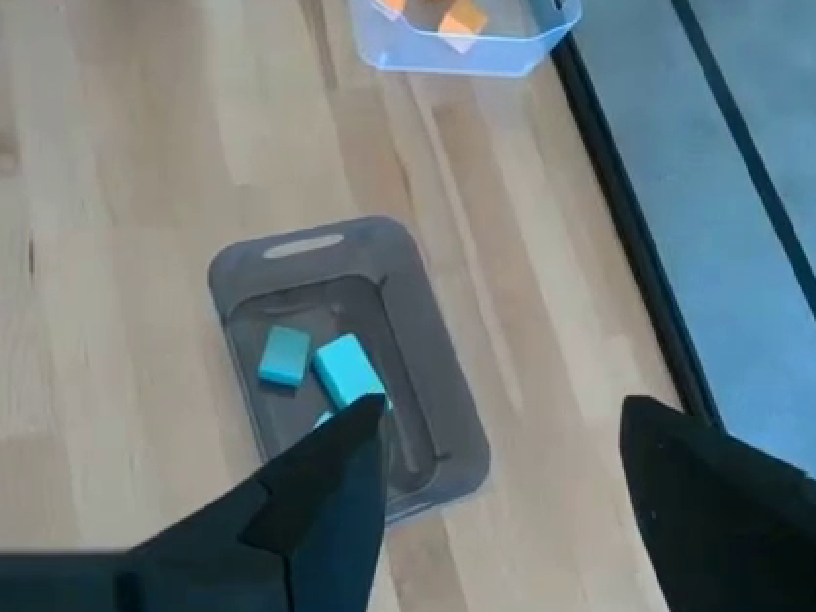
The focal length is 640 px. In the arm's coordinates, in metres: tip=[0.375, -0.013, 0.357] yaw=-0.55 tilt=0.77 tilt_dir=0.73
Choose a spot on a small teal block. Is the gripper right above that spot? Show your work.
Small teal block: at (284, 360)
Spot straight below the gripper: (308, 536)
Gap right in the image ≈ -0.029 m
Gap up in the image ≈ 0.117 m
Image right, in the arm's axes = (cos(yaw), sin(yaw)) = (cos(-0.55), sin(-0.55)) = (0.853, -0.523)
Image up, in the arm's axes = (-sin(yaw), cos(yaw)) = (0.523, 0.853)
Move = gap right · image right + gap up · image up = -0.029 · (0.853, -0.523) + 0.117 · (0.523, 0.853) = (0.036, 0.115) m
New position = tip + move = (0.375, -0.013) + (0.036, 0.115) = (0.411, 0.102) m
Distance to move = √(0.036² + 0.115²) = 0.121 m
Lined up (within 0.02 m)? 0.121 ≥ 0.02, so no
